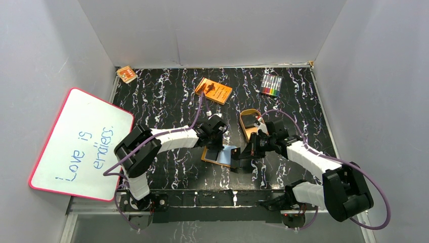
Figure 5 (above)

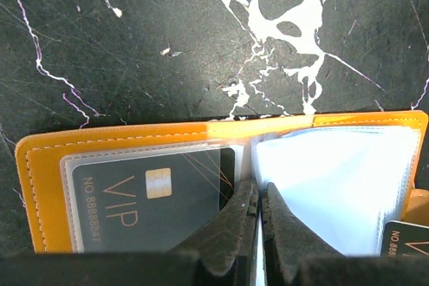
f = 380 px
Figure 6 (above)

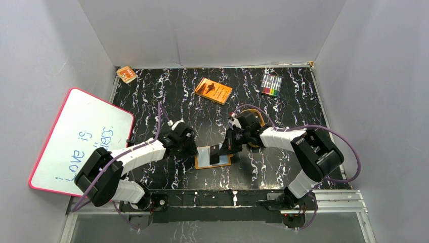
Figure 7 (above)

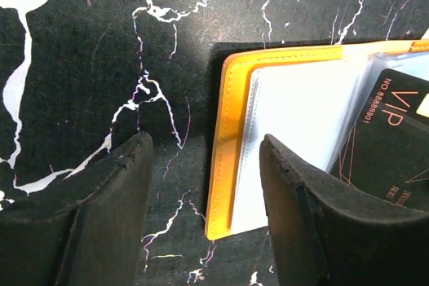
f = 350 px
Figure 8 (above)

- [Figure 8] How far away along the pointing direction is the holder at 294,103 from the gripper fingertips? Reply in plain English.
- 1.9 cm along the approach axis.
